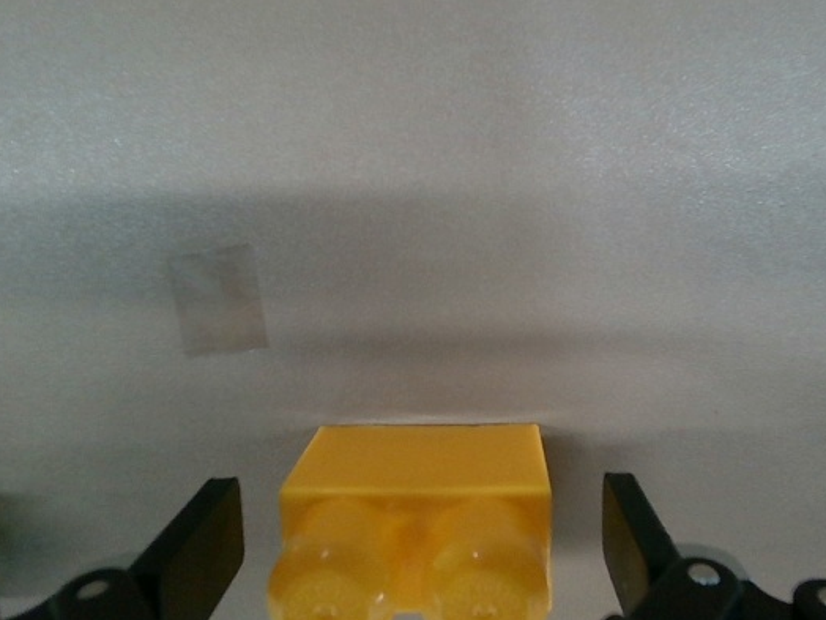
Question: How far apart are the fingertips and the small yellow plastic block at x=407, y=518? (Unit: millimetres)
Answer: 24

